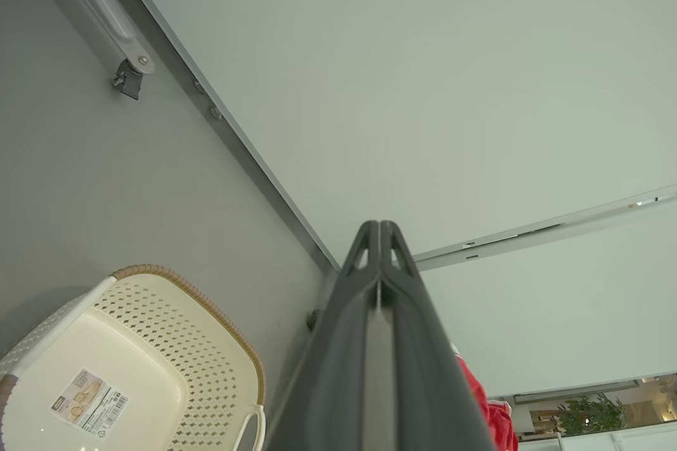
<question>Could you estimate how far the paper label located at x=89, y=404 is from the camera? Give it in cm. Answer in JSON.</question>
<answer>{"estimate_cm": 38}</answer>
